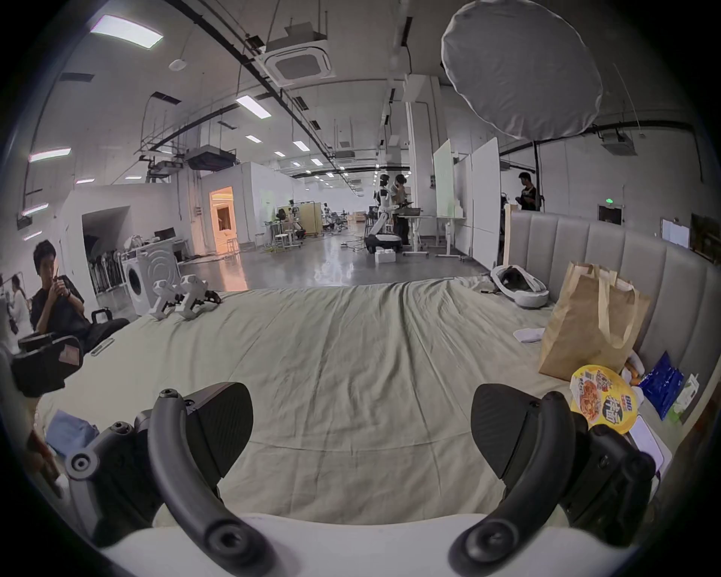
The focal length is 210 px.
Quick one: point (471,260) nearer the lens than point (199,244)?
[a] Yes [b] No
Answer: a
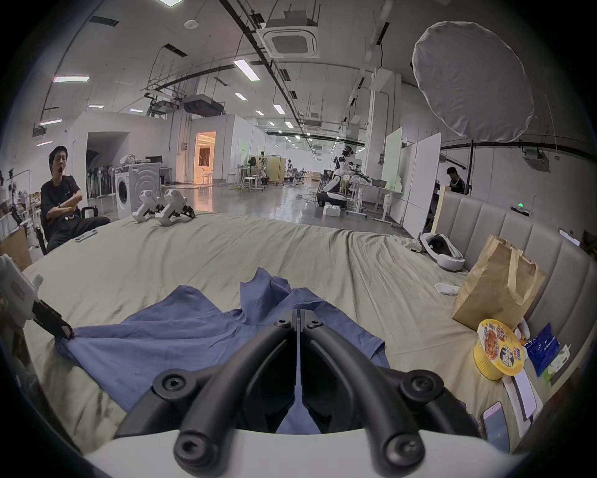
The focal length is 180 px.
Quick one: point (259,230) nearer the lens than point (327,128)?
[a] No [b] Yes
Answer: b
